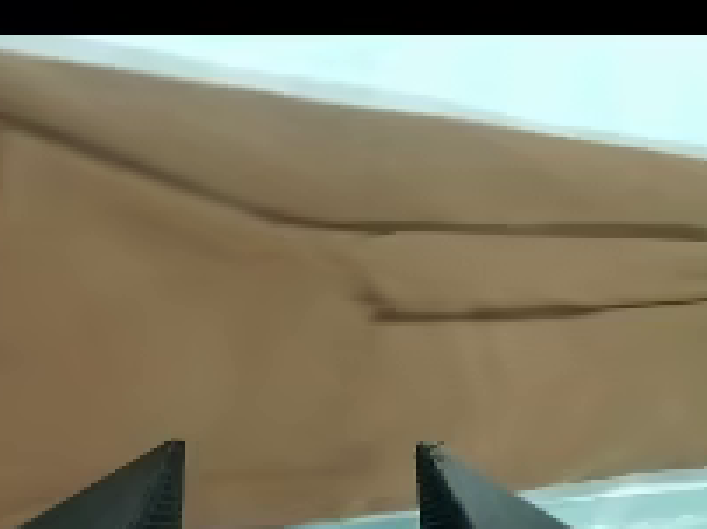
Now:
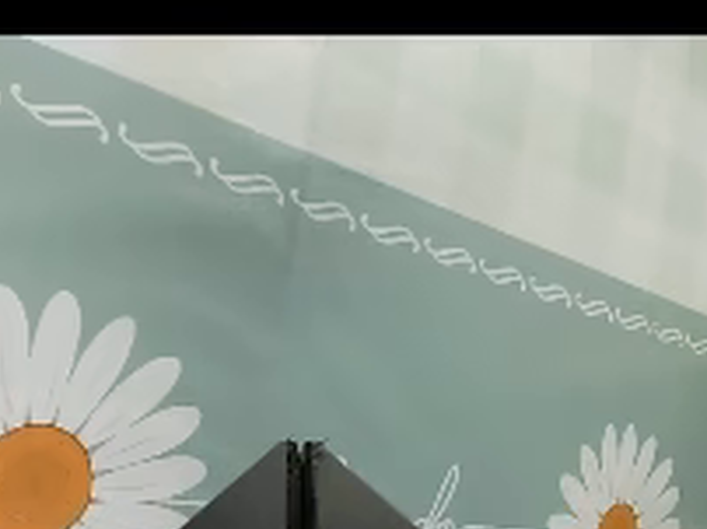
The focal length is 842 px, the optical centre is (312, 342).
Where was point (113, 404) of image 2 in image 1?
out of view
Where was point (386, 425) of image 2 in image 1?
out of view
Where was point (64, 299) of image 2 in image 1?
out of view
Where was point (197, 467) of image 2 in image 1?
out of view
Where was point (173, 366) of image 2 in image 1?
out of view
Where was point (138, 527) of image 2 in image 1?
out of view
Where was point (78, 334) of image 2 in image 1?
out of view
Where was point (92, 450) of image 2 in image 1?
out of view
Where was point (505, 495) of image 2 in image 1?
out of view
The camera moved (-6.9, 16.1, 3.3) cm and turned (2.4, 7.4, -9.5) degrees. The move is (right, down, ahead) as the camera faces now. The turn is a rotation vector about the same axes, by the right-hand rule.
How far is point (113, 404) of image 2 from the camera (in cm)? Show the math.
Same point in image 1: out of view, so can't triangulate
Depth: about 27.2 cm
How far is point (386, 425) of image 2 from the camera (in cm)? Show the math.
Same point in image 1: out of view, so can't triangulate
Depth: about 34.3 cm
